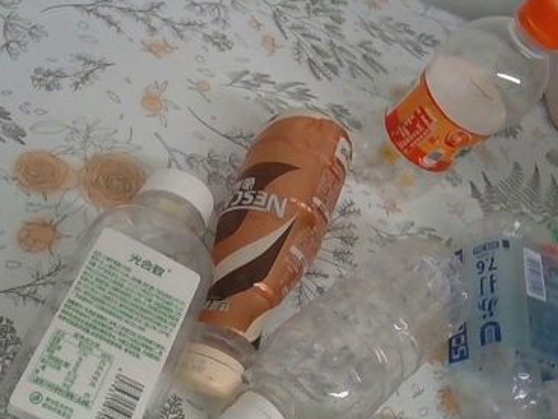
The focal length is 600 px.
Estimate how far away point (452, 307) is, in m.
0.33
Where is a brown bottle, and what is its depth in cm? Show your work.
Pixel: (278, 208)
Opposite edges: (196, 390), (322, 115)
Size in pixels = √((322 − 196)² + (390 − 115)²) = 302 px
Physical size ≈ 16.5 cm
Distance from the camera = focal length × physical size ÷ size in pixels = 600 × 16.5 ÷ 302 = 32.8 cm
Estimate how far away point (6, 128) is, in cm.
33.4
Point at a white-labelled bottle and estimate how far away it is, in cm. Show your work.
Pixel: (79, 396)
Opposite edges: (58, 298), (179, 350)
Size in pixels = √((179 − 58)² + (350 − 298)²) = 132 px
Physical size ≈ 5.9 cm
Distance from the camera = focal length × physical size ÷ size in pixels = 600 × 5.9 ÷ 132 = 26.8 cm
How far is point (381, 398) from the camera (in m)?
0.29
